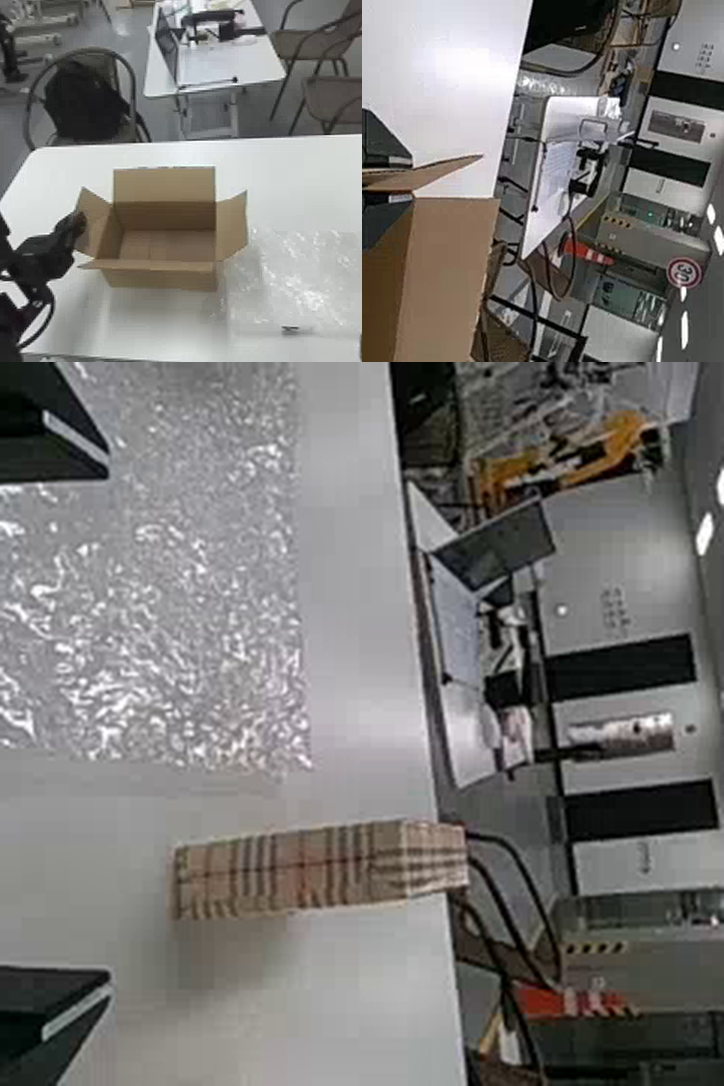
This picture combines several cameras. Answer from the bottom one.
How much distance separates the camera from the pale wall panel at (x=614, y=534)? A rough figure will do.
887 centimetres

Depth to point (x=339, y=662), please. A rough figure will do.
49 centimetres

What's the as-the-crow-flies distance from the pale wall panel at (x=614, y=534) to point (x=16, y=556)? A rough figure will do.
974 centimetres

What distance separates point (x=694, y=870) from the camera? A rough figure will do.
860 centimetres

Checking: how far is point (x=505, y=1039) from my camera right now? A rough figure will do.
449 centimetres

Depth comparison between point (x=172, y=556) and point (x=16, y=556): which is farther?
point (x=172, y=556)

